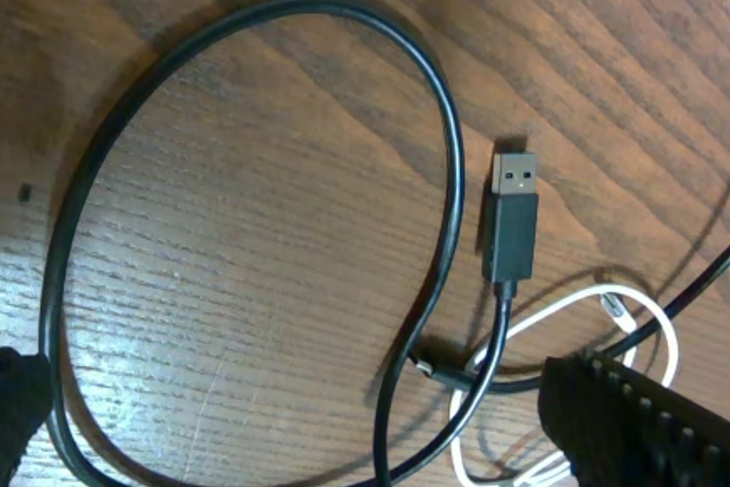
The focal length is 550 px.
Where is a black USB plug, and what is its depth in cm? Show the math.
Position in the image: (512, 205)
Opposite edges: (503, 295), (515, 153)
Size in the image = sqrt((515 - 503)^2 + (295 - 153)^2) = 143 px
Real size ≈ 4.5 cm
Distance from the camera = focal length * real size / size in the image = 550 * 4.5 / 143 = 17.3 cm
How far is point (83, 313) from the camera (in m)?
0.138
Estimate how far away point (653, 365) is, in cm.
23.5
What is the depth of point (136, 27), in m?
0.120
